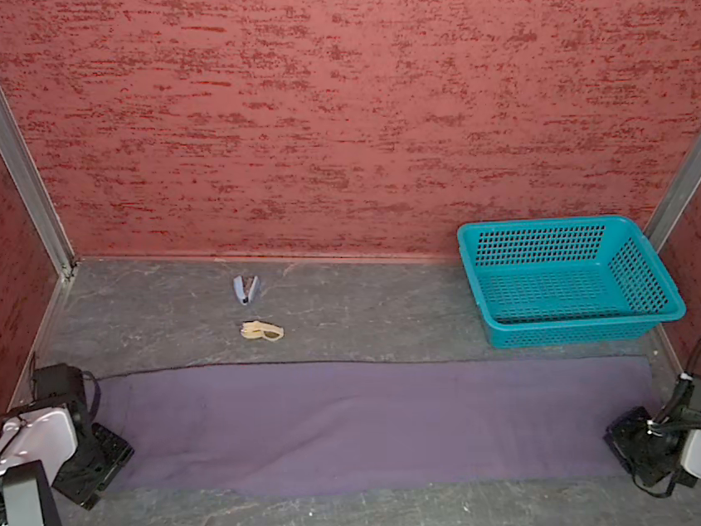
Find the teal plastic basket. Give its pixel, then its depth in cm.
(567, 278), 121.4 cm
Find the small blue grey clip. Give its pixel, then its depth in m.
(243, 286), 1.171 m
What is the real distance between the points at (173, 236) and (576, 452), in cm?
85.7
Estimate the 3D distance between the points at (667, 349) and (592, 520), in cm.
44.8
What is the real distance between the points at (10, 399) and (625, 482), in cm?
105.6
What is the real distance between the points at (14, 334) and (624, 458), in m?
1.040
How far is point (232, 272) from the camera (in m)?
1.219
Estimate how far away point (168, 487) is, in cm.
91.9
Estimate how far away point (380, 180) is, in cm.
111.2
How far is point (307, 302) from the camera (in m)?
1.173
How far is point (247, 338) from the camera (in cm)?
110.8
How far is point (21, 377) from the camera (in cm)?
111.4
